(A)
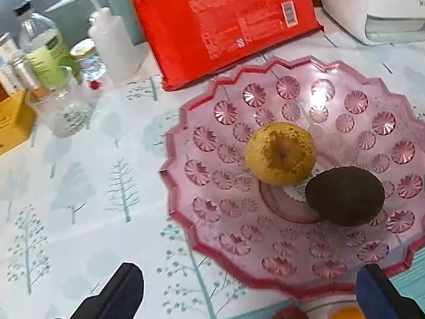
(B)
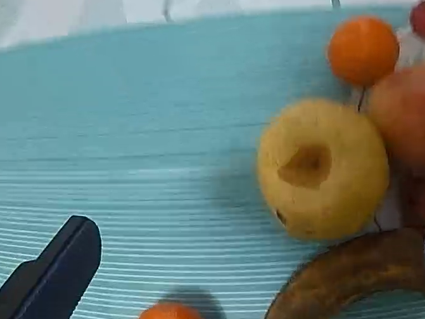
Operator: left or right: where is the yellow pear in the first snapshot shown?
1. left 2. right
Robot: 2. right
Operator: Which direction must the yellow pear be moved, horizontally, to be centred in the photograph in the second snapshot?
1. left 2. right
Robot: 1. left
